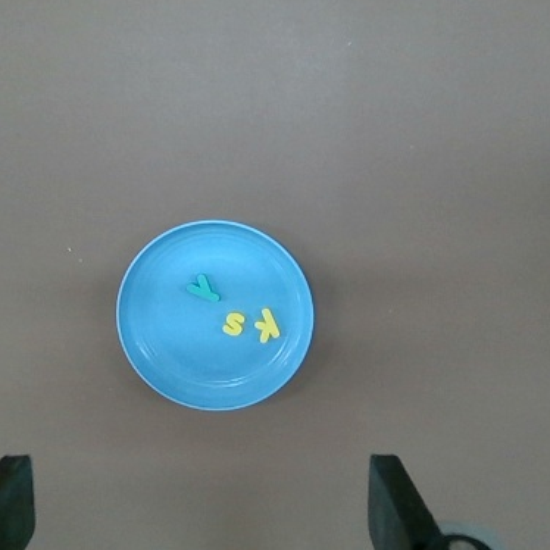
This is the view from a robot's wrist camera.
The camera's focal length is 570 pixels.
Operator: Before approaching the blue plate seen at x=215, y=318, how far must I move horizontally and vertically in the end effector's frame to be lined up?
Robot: Left 1.4 centimeters, down 4.4 centimeters.
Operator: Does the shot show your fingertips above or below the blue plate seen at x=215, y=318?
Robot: Below.
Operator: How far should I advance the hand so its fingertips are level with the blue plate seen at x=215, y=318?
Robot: Approx. 42.5 centimeters.
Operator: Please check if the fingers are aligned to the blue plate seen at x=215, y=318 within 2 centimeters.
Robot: No
